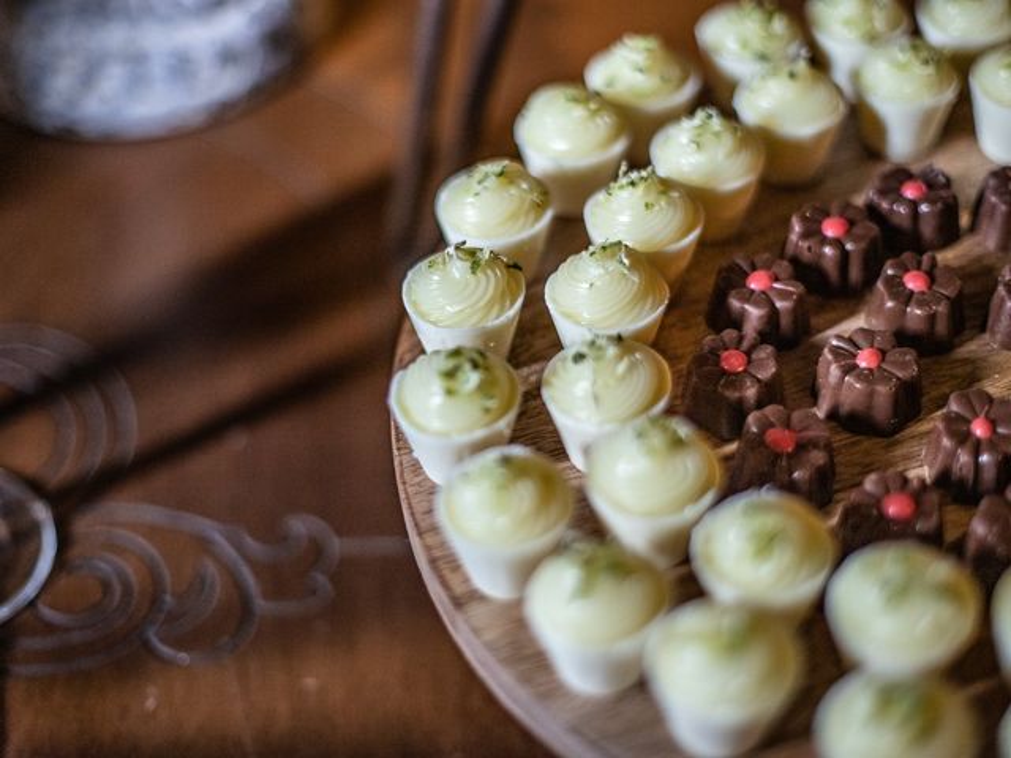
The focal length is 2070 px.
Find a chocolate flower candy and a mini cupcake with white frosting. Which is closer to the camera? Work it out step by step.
Chocolate flower candy: at (730, 381), depth: about 54.4 cm
Mini cupcake with white frosting: at (902, 608), depth: about 47.4 cm
Depths: 47.4 < 54.4
Closer to the camera: mini cupcake with white frosting
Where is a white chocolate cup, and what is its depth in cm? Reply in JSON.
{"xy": [451, 444], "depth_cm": 52.0}
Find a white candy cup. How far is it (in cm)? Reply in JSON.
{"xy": [651, 528], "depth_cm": 50.2}
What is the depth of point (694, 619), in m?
0.472
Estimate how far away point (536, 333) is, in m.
0.579
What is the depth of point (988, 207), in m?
0.595
